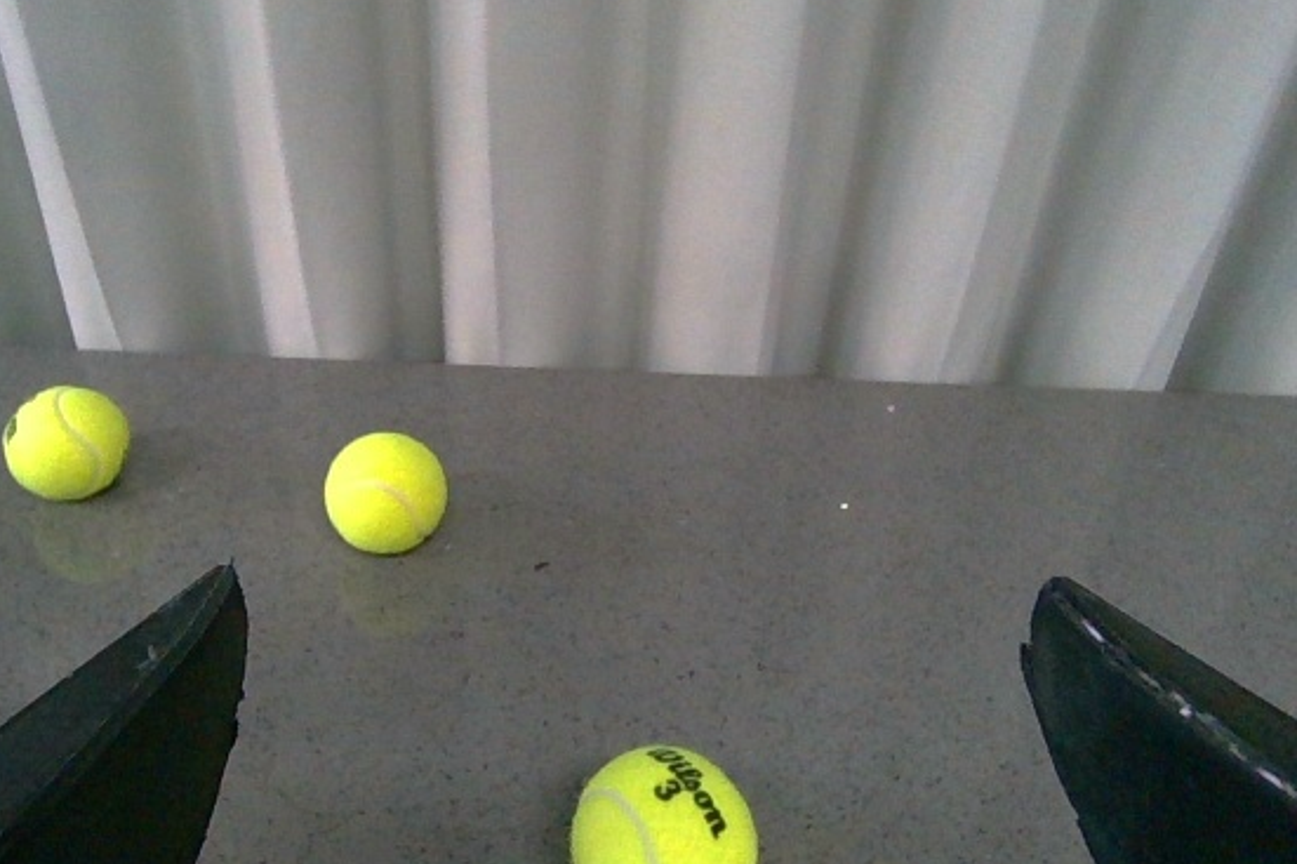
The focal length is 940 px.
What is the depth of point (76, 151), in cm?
64.9
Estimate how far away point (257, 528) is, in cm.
55.2
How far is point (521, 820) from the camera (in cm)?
38.9
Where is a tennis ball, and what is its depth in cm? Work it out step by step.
Location: (662, 834)
Edge pixels: (573, 843), (756, 843)
Size in pixels = 756 - 573 = 183 px
Physical size ≈ 6.5 cm
Depth = focal length * physical size / size in pixels = 940 * 6.5 / 183 = 33.4 cm
